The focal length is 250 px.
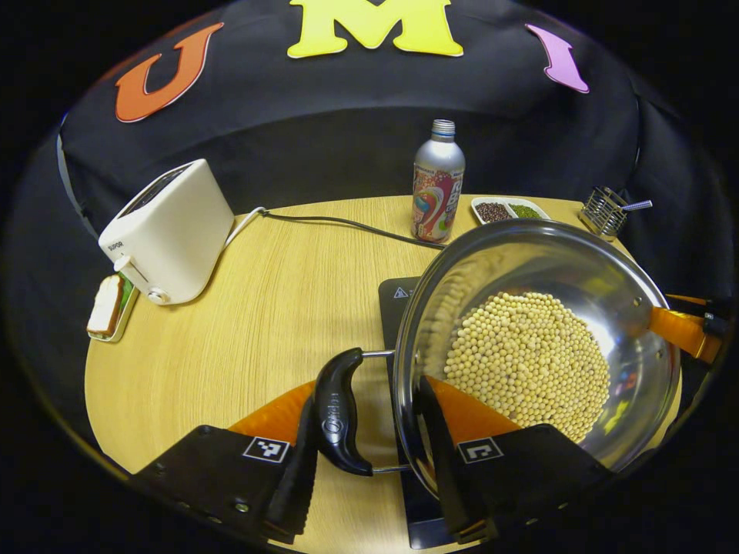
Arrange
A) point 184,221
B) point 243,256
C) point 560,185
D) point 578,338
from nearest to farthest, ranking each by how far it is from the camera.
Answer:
1. point 578,338
2. point 184,221
3. point 243,256
4. point 560,185

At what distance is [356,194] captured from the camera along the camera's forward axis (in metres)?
0.522

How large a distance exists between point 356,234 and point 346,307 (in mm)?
144

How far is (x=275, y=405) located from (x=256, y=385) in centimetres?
15.4

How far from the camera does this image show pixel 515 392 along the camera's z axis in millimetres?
145

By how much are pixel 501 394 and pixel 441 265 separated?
0.121 metres

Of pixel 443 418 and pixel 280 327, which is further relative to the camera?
pixel 280 327

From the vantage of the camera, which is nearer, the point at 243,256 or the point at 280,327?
the point at 280,327

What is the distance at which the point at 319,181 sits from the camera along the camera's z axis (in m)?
0.485

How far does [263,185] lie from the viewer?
0.468 meters

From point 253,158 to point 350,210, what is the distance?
251 mm

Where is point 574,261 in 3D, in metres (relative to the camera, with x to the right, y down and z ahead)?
(0.186, -0.017, 0.167)

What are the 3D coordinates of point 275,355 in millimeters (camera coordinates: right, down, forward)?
(-104, 97, 246)

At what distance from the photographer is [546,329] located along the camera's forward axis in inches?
6.81

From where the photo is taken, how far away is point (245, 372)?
23.1cm

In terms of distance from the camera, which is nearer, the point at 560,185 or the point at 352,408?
the point at 352,408

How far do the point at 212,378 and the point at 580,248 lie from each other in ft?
1.349

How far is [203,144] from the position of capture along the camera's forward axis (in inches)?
13.89

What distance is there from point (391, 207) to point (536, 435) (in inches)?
16.34

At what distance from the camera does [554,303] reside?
0.614ft

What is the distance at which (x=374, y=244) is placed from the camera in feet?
1.156

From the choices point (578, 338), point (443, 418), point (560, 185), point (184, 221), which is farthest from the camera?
point (560, 185)

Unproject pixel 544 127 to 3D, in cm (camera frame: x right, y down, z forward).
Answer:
(43.0, -43.4, 38.6)
